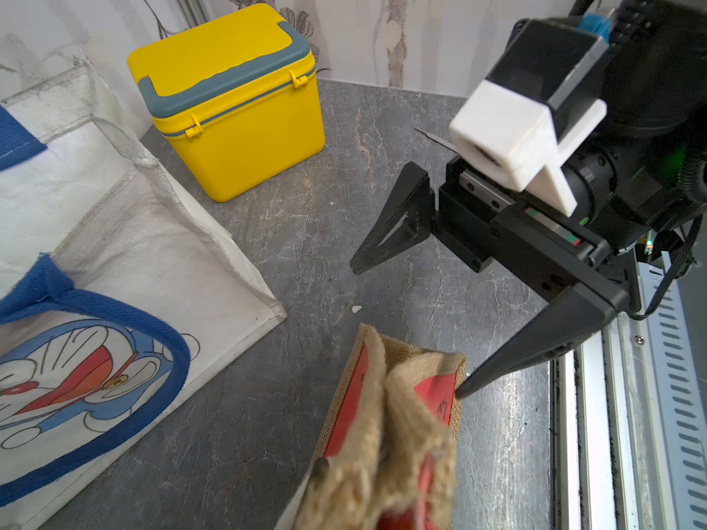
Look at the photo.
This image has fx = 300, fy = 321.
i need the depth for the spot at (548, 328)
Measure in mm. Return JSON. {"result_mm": 134}
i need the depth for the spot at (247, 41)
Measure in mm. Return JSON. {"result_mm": 358}
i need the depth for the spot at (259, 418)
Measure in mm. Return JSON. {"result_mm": 315}
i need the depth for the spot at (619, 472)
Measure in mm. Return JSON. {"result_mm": 280}
